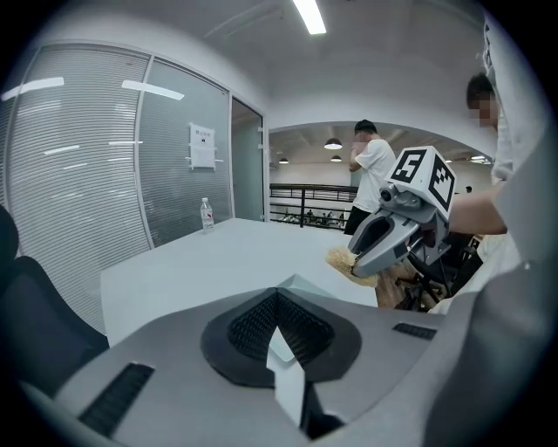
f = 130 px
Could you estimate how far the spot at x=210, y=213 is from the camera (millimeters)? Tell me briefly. The spot at x=210, y=213 sits about 706mm away.
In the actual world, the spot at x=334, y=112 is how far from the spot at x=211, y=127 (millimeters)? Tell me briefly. That's roughly 1579mm.
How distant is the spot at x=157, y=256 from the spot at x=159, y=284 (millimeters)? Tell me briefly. approx 214mm
